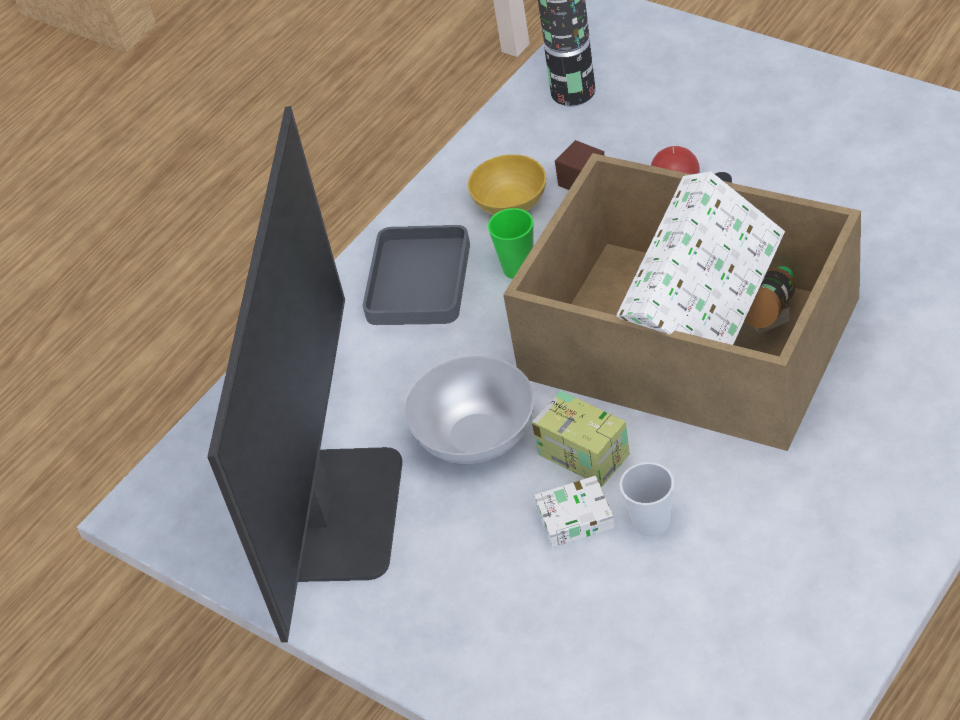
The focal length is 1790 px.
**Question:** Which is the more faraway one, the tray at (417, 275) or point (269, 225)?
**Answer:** the tray at (417, 275)

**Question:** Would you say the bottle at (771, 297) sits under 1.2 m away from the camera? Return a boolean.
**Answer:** false

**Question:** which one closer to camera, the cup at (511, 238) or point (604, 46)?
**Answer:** the cup at (511, 238)

